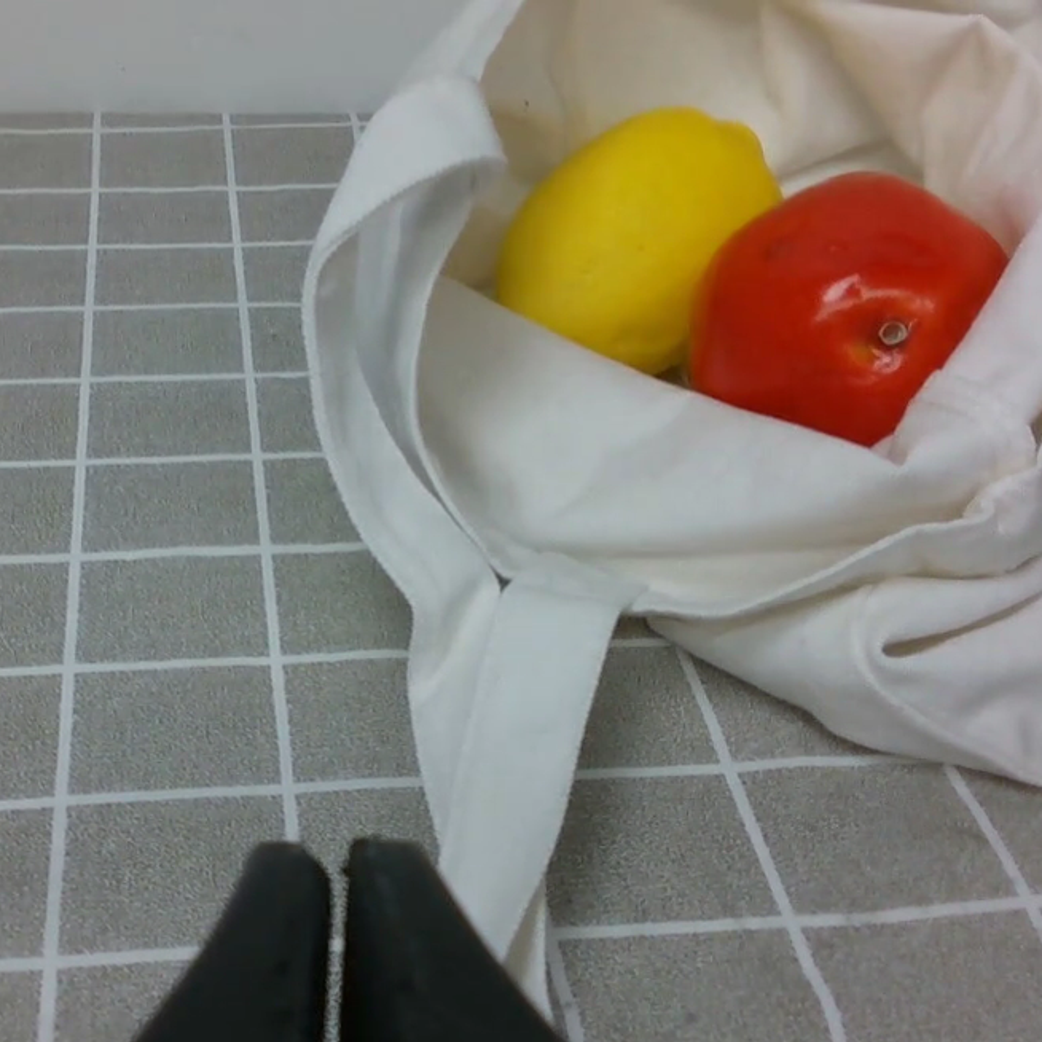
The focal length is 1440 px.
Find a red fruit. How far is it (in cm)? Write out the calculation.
Location: (851, 281)
Edge pixels: (765, 413), (910, 183)
Apparent span = √((910 - 765)² + (413 - 183)²) = 272 px
Physical span ≈ 6.1 cm
Depth = focal length × physical span / apparent span = 1440 × 6.1 / 272 = 32.3 cm
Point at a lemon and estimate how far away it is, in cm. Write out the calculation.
Location: (625, 220)
Edge pixels: (567, 337), (705, 115)
Apparent span = √((705 - 567)² + (337 - 115)²) = 261 px
Physical span ≈ 7.0 cm
Depth = focal length × physical span / apparent span = 1440 × 7.0 / 261 = 38.6 cm
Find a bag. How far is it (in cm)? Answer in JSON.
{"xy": [894, 575], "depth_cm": 29.4}
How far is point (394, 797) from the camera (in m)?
0.30
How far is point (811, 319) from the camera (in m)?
0.32
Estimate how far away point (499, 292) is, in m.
0.39
